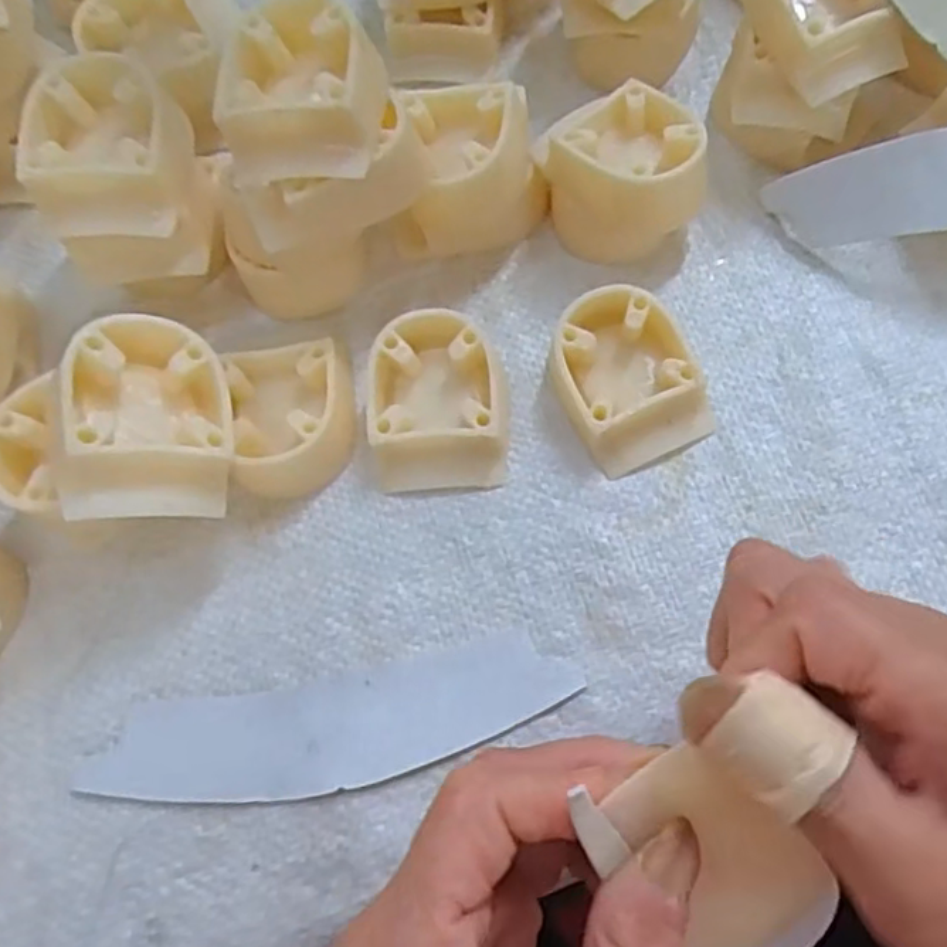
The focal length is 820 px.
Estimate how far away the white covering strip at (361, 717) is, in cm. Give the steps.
Endpoints: (73, 782), (587, 681)
Actual span ≈ 16.7 cm
Span in the image = sqrt((587 - 73)^2 + (782 - 681)^2) = 524 px
Depth = focal length * actual span / span in the image = 820 * 16.7 / 524 = 26.1 cm
